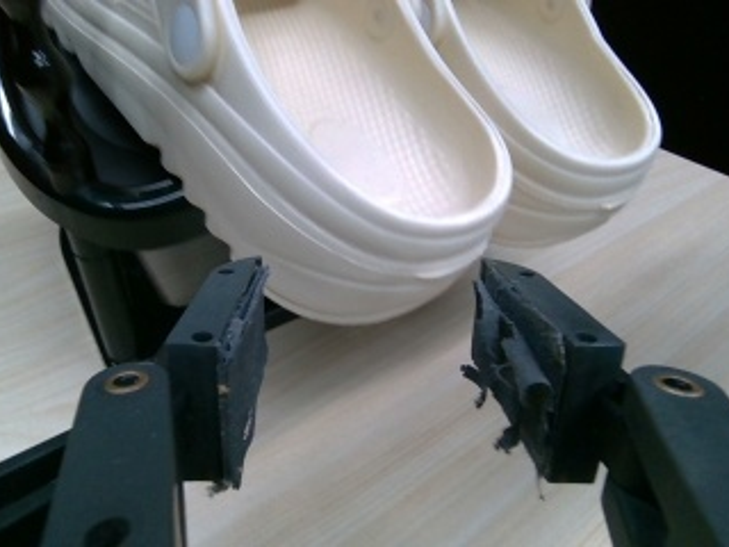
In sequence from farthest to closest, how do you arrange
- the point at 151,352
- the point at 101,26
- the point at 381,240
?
the point at 151,352
the point at 101,26
the point at 381,240

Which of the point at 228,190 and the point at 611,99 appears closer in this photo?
the point at 228,190

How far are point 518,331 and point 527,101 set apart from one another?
163 mm

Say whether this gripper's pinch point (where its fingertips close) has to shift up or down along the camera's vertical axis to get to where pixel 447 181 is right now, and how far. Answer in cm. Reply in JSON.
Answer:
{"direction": "up", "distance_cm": 3.8}

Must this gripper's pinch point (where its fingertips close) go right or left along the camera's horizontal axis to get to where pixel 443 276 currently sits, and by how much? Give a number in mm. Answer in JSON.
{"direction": "right", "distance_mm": 21}

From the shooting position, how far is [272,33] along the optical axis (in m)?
0.198

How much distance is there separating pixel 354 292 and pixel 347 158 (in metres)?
0.049

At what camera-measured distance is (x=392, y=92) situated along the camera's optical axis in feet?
0.603

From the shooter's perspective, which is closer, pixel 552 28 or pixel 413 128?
pixel 413 128

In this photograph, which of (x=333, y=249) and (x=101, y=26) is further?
(x=101, y=26)

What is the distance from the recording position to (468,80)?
185 millimetres

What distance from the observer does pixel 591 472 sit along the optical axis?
0.080 metres

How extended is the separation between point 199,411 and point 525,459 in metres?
0.196

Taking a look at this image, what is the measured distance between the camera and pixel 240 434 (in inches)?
3.32

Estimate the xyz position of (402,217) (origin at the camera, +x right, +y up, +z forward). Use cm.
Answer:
(1.0, 1.5, 13.2)

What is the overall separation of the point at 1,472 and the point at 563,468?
8.1 centimetres

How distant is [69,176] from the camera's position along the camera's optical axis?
6.62 inches

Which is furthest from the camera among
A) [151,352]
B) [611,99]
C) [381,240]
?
[151,352]

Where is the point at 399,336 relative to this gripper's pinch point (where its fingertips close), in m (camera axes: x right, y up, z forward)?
(0.018, -0.028, 0.169)

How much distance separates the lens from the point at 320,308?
152 millimetres

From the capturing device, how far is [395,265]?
0.456 feet

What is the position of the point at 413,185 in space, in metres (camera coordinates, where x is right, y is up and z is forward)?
(0.016, 0.029, 0.166)

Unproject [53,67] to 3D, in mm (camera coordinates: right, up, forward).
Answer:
(-98, 65, 149)

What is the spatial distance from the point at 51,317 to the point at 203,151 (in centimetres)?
18.0

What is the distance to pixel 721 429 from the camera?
0.061 metres

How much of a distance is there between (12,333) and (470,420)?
0.244 metres

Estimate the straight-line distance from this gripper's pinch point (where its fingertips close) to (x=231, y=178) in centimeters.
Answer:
6.2
